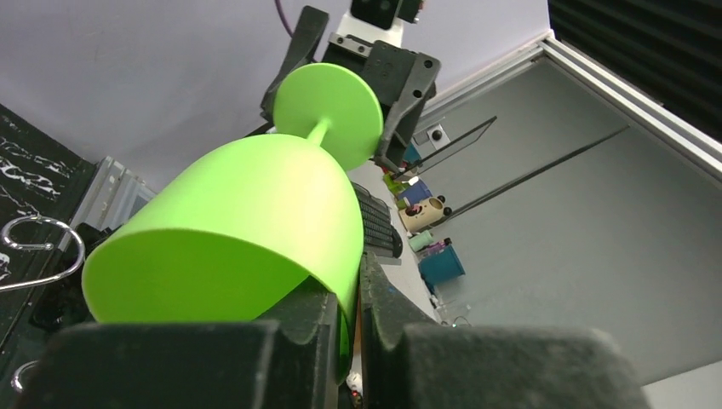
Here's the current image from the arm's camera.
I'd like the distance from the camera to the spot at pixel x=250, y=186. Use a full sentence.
The camera is separated from the spot at pixel x=250, y=186 by 0.1 m.
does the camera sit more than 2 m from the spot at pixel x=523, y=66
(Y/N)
N.
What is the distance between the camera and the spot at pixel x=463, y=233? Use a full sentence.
The camera is separated from the spot at pixel x=463, y=233 by 3.3 m.
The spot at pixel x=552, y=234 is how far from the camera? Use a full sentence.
In this image, the depth of the spot at pixel x=552, y=234 is roughly 3.0 m.
